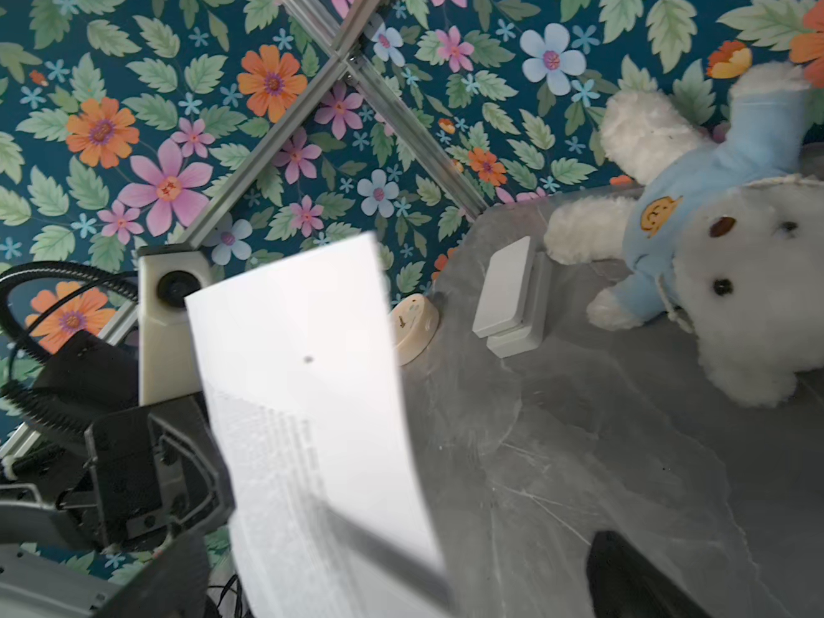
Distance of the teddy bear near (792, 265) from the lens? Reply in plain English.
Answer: In camera coordinates, the teddy bear near (792, 265) has a depth of 24.9 centimetres.
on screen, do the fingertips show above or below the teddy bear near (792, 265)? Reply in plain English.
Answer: In the image, the fingertips are below the teddy bear near (792, 265).
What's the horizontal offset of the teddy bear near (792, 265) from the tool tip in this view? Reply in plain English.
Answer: The sideways correction needed to align the end effector with the teddy bear near (792, 265) is 24.0 centimetres to the right.
